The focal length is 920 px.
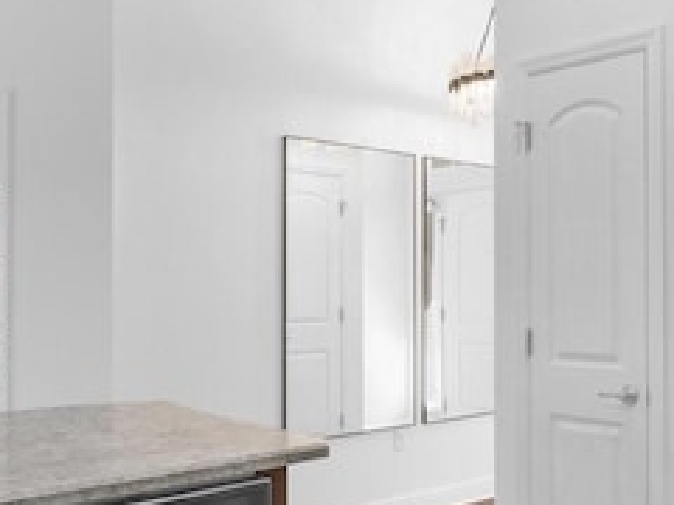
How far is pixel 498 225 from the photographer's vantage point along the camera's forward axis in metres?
3.28

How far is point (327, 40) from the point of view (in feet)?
15.0

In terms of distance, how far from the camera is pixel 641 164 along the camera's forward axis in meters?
2.83

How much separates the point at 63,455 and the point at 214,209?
2300 millimetres

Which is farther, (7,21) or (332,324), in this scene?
(332,324)

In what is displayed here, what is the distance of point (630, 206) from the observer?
9.40 ft

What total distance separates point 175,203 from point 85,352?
73 centimetres

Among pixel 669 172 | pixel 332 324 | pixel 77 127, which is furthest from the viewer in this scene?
pixel 332 324

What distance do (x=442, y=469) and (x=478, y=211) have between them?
1.45 metres

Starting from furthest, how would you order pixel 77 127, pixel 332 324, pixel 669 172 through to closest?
pixel 332 324 → pixel 77 127 → pixel 669 172

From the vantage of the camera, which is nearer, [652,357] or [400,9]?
[652,357]

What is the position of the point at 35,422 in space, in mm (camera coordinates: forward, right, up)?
(2305, -754, -427)

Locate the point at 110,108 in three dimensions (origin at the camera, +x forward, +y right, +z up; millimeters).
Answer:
(3775, -913, 582)

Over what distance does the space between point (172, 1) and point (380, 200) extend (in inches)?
57.1

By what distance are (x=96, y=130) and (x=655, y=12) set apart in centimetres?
217

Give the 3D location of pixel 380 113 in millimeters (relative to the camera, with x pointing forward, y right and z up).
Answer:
(4790, 227, 712)

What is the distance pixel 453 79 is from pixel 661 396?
2086 millimetres

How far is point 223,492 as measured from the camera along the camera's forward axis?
5.99 ft

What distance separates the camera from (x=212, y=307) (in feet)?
13.4

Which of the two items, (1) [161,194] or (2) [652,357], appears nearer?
(2) [652,357]

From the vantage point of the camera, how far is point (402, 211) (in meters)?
4.88

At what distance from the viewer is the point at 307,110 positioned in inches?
176

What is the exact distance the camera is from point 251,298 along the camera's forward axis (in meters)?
4.21
